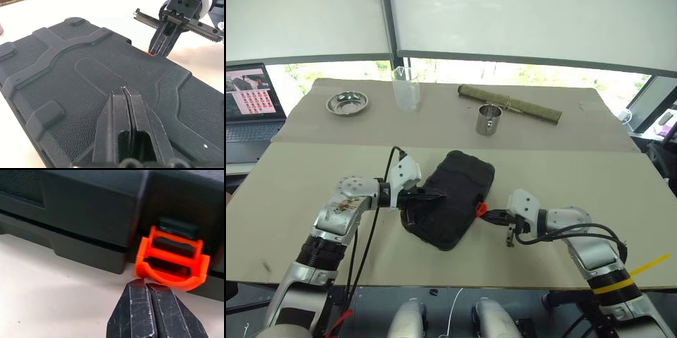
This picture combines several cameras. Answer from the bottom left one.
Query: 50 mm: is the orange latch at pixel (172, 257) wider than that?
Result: nope
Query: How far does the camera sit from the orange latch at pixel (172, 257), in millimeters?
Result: around 89 mm
